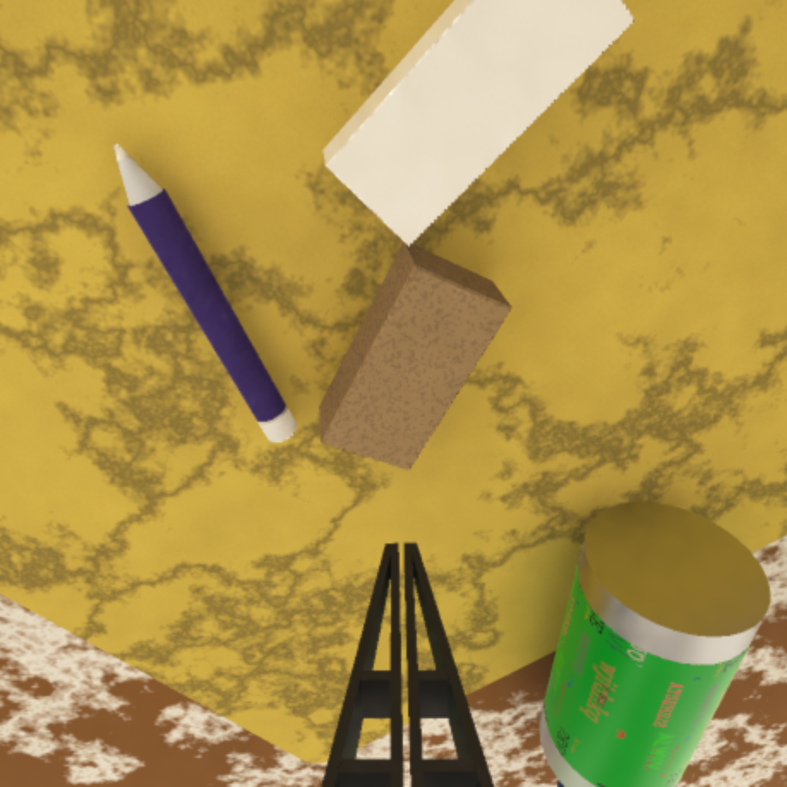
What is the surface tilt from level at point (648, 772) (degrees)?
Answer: 8
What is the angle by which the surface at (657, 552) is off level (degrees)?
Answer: 90
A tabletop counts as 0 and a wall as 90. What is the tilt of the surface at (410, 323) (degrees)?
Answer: 0
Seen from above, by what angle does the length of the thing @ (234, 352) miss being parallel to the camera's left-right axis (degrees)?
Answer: 70
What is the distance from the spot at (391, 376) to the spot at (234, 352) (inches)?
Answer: 2
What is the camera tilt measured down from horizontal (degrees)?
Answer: 57
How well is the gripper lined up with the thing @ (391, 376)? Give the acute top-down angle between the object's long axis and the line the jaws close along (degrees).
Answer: 62
